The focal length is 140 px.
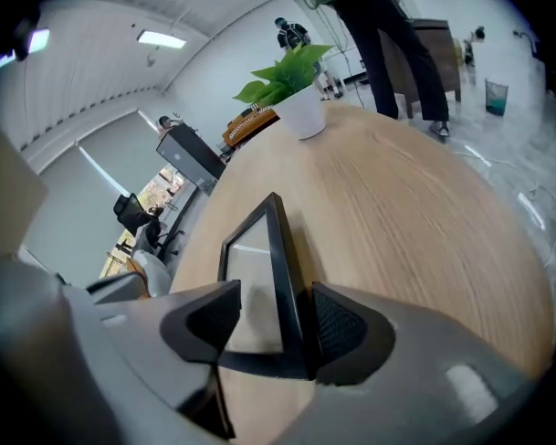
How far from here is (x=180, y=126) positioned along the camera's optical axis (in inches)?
50.73

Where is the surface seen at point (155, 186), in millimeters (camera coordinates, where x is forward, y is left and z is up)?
(2065, 2345, 660)

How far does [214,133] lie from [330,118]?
4.222 metres

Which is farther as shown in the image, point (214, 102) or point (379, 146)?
point (214, 102)

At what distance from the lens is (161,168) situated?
7.292 feet

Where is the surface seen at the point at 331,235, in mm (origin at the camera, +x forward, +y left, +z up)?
(128, -52, -13)

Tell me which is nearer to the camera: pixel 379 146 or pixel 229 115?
pixel 379 146

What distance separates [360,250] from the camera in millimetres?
106

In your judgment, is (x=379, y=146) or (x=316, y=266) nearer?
(x=316, y=266)

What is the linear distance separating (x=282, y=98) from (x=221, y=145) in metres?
3.765

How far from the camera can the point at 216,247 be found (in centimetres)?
22.6

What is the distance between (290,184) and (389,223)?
15.0 cm

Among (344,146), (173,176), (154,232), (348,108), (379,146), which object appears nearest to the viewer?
(379,146)

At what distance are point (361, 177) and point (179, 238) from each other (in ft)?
7.430

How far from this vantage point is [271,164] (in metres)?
0.305

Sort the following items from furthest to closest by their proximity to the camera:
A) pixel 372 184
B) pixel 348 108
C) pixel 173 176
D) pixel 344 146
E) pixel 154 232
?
pixel 173 176, pixel 154 232, pixel 348 108, pixel 344 146, pixel 372 184

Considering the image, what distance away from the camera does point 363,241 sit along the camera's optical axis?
0.355 ft

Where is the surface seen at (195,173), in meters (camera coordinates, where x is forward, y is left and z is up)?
(1.592, 1.086, 0.644)

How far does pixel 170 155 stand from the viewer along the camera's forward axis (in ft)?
4.438

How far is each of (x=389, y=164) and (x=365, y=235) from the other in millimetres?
100

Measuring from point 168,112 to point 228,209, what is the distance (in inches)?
170.21

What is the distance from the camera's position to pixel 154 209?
188.5 cm

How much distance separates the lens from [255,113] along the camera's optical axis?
2690 millimetres
